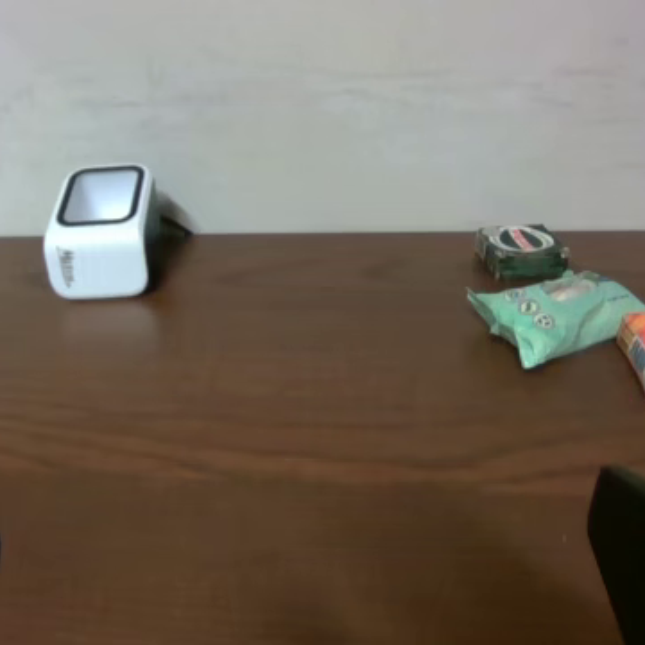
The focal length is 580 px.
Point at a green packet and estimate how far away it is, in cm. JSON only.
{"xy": [561, 314], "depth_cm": 39.5}
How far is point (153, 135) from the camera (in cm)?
58.8
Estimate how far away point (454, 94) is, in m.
0.534
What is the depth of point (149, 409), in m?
0.386
